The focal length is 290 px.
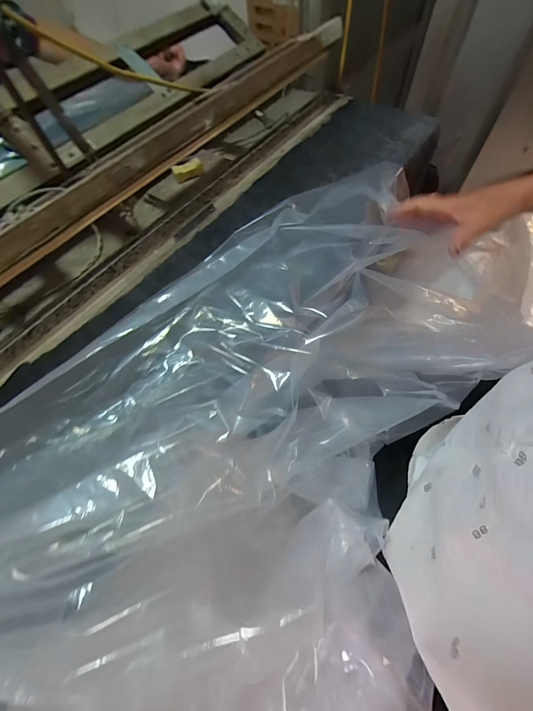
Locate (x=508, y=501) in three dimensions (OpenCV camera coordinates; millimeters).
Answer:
(182, 110, 219)

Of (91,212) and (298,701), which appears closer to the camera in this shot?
(298,701)

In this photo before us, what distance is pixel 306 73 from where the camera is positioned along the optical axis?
1.969 feet

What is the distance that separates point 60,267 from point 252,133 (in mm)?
474

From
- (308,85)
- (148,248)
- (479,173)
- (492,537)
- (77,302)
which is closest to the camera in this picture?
(492,537)

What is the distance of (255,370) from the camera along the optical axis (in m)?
0.337

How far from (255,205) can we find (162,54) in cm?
49.2

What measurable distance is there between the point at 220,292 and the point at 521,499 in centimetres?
35.5

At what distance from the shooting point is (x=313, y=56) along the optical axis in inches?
22.55

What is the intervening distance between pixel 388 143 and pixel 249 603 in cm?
73.4

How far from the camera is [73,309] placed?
15.41 inches

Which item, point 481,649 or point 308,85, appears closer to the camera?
point 481,649

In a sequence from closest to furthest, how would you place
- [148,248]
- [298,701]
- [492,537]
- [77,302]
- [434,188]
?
[492,537] → [298,701] → [77,302] → [148,248] → [434,188]

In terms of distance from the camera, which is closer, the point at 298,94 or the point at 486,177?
the point at 298,94

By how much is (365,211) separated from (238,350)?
1.061ft

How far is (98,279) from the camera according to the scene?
1.326ft

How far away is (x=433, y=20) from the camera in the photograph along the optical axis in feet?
3.941

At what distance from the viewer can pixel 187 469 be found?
29.1cm

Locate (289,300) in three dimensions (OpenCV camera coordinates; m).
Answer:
(0.030, -0.072, 0.380)

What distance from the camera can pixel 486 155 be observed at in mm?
1190

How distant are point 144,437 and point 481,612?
11.66 inches

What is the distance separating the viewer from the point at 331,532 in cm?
29.6

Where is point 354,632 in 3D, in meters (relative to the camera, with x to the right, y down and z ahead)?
(0.083, 0.261, 0.274)
